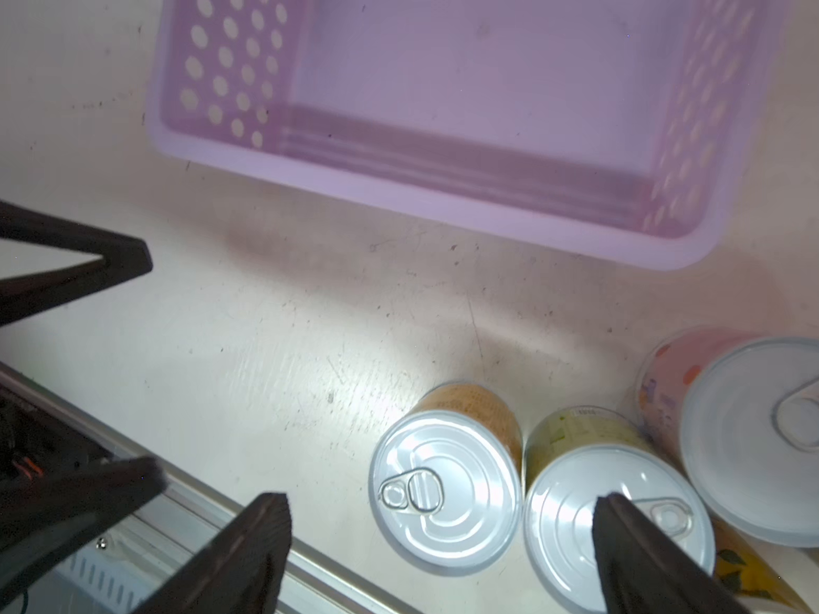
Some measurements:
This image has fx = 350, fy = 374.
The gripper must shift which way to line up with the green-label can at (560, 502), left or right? right
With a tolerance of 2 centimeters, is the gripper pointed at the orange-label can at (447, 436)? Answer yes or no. no
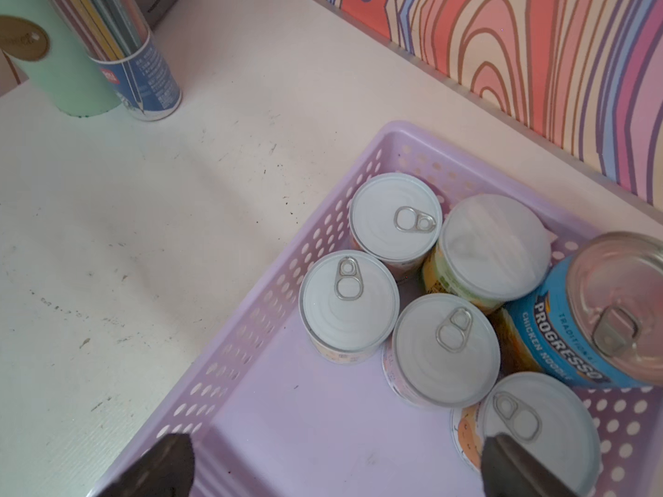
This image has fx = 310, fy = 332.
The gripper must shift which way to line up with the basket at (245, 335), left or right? left
